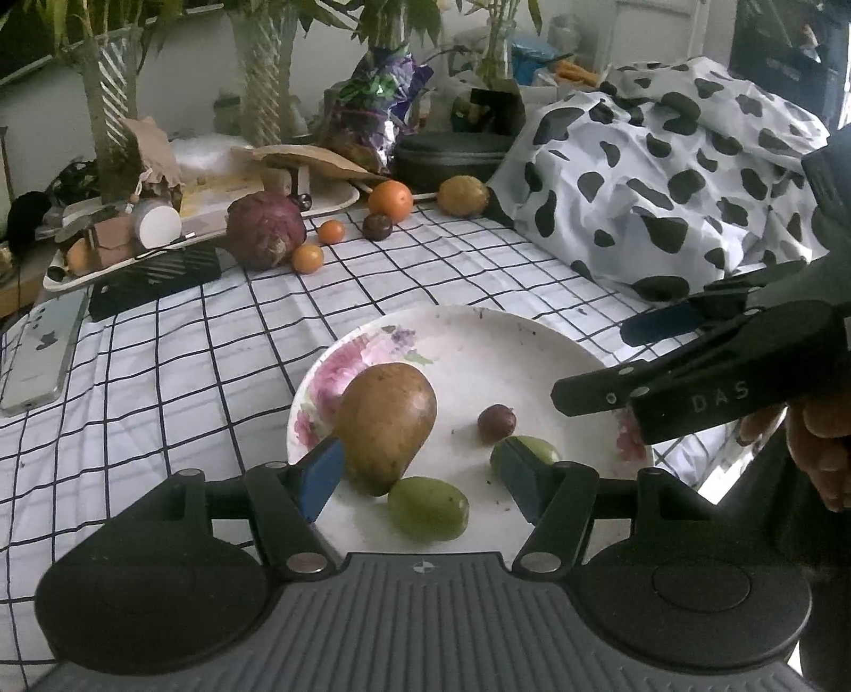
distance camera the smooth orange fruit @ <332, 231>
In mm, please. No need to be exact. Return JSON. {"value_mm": 394}
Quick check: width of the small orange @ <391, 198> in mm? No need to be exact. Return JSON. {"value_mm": 51}
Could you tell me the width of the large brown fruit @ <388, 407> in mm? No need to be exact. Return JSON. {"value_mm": 47}
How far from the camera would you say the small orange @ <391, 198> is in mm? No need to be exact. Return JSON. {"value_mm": 420}
